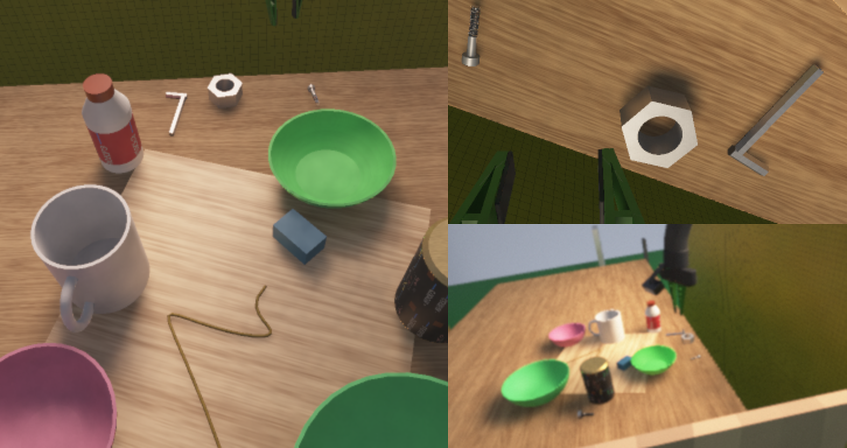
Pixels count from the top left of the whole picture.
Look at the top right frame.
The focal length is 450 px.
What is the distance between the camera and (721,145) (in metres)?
0.283

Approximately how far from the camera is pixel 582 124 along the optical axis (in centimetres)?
26.6

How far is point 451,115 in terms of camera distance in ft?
2.168

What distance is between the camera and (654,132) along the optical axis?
27.4cm

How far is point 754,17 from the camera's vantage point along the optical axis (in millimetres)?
247

